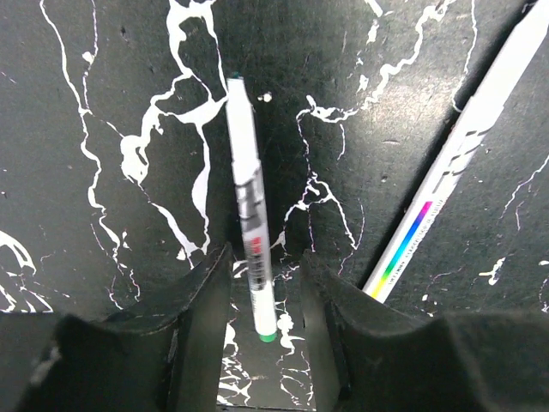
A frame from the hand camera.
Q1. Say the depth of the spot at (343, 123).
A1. 4.6in

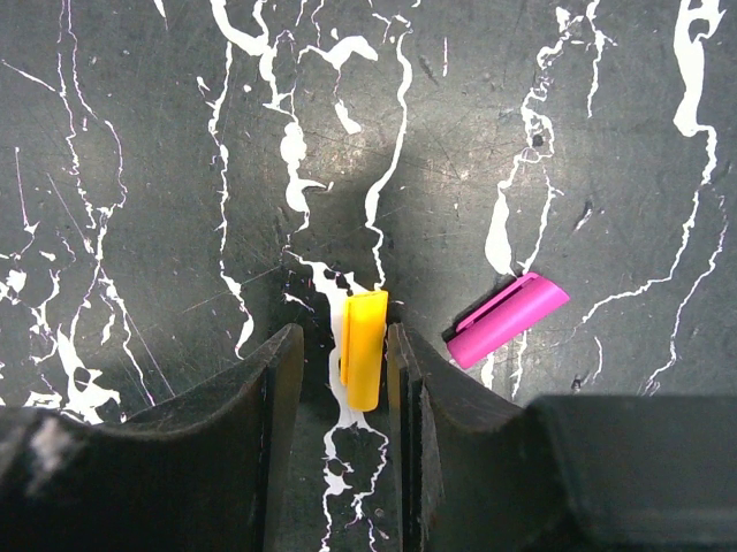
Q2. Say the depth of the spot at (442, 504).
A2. 2.5in

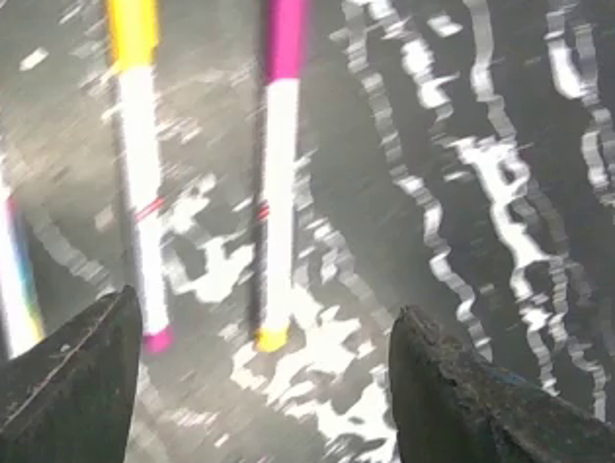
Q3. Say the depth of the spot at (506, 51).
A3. 13.1in

